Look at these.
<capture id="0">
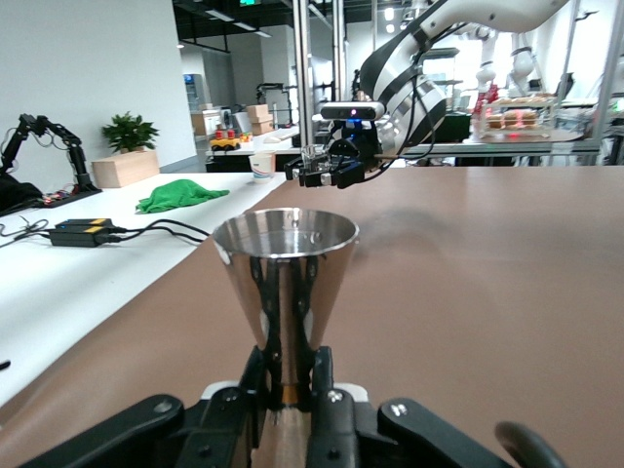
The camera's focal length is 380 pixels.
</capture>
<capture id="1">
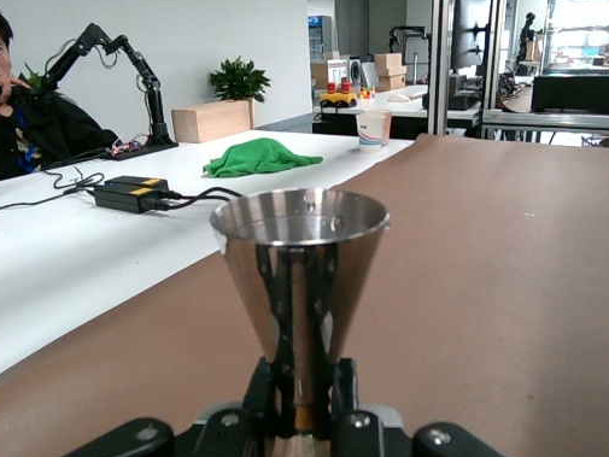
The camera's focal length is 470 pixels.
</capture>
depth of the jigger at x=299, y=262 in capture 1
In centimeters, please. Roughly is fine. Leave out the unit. 11
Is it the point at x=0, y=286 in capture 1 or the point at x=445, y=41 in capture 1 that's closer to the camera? point at x=0, y=286 in capture 1
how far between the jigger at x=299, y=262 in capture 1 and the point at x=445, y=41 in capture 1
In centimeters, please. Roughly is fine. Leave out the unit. 117
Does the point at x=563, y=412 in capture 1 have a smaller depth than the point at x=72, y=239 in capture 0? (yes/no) Yes
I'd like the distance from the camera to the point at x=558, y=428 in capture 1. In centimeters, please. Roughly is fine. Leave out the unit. 28
